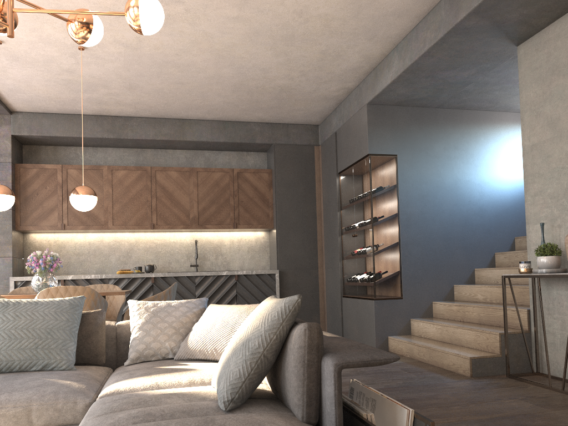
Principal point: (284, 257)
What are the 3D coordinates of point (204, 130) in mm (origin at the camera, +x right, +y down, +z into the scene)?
(-1099, -1765, 6762)

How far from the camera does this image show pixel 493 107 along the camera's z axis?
5713mm

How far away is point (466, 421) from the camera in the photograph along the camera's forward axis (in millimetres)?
2779

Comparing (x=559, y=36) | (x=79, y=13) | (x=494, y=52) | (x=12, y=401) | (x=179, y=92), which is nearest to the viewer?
(x=12, y=401)

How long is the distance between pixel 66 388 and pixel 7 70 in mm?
4127

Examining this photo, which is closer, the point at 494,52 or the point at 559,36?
the point at 559,36

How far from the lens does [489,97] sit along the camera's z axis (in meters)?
5.38

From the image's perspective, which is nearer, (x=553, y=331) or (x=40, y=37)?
(x=553, y=331)

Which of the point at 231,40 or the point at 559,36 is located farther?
the point at 231,40

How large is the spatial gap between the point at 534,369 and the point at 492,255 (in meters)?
1.98

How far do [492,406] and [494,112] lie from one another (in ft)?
13.2

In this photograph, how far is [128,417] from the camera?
1.71m

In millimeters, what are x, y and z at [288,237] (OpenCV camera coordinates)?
(67, -295, 6950)

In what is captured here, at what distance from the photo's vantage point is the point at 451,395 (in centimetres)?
339

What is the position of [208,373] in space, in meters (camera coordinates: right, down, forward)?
(-0.39, 0.59, 2.50)

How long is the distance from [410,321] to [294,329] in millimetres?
3935

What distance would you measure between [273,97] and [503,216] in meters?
3.12

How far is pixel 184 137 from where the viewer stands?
6697 mm

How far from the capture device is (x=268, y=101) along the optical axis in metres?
6.15

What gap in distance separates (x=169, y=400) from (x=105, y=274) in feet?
15.5

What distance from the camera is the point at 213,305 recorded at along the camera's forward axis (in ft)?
10.2

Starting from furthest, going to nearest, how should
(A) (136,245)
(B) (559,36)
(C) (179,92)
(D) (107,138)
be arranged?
(A) (136,245) → (D) (107,138) → (C) (179,92) → (B) (559,36)

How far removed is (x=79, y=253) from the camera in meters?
6.77
